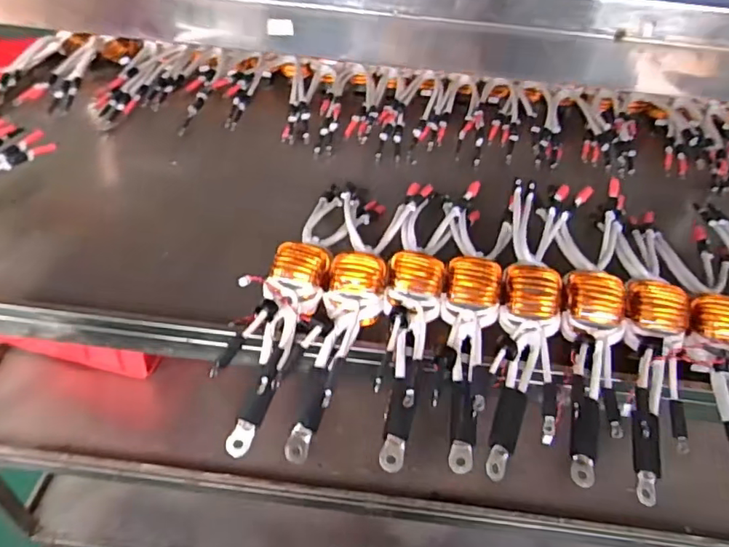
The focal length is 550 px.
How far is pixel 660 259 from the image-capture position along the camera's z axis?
28.75 inches

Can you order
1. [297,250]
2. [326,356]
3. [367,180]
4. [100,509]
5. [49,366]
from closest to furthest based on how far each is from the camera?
[326,356] → [297,250] → [367,180] → [49,366] → [100,509]

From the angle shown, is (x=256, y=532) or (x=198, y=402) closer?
(x=198, y=402)

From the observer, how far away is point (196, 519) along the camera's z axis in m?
1.250

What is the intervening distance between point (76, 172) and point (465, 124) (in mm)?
722

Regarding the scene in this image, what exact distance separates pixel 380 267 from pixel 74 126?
700 mm

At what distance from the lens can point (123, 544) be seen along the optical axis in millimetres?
1240

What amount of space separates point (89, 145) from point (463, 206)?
2.319 feet

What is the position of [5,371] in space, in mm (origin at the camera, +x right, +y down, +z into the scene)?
(-687, 187, 1047)

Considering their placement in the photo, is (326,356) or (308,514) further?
(308,514)

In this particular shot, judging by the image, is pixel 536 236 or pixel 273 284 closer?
pixel 273 284

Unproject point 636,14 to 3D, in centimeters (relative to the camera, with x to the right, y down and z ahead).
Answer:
(18.5, -17.7, 37.3)

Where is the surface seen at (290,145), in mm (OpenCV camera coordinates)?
(-130, -225, 967)

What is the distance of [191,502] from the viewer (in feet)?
4.153

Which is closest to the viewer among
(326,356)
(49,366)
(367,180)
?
(326,356)

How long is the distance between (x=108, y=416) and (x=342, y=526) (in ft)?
1.967

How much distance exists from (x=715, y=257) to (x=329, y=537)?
98.5cm

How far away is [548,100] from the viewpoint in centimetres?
105.3

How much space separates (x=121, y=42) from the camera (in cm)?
112.4

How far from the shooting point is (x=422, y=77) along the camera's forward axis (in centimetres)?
106.5

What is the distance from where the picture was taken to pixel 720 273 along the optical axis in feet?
2.406

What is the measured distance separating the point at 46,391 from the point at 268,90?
73.3 centimetres

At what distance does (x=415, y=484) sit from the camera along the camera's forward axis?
0.958 m
